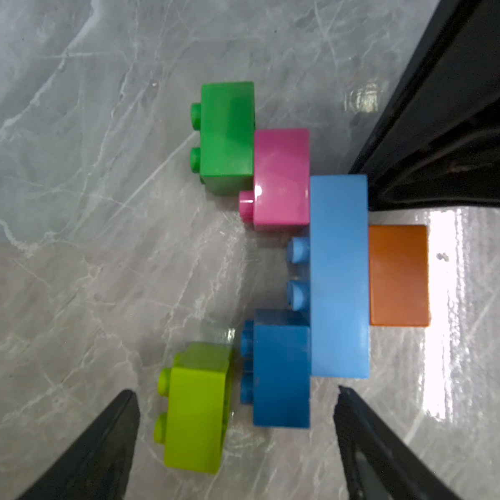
Is the lime green brick at (195, 384) sitting left or right of the fingertips?
A) right
B) left
B
